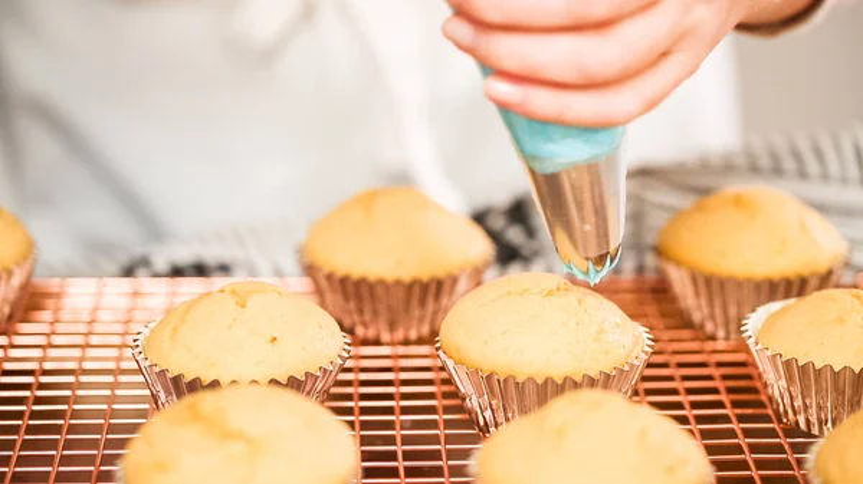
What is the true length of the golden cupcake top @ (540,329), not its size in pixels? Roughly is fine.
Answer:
approx. 67 millimetres
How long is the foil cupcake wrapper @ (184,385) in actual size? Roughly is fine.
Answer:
approx. 64 millimetres
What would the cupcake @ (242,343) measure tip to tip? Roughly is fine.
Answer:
approx. 70 millimetres
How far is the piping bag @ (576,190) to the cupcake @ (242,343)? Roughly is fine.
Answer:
approx. 138 millimetres
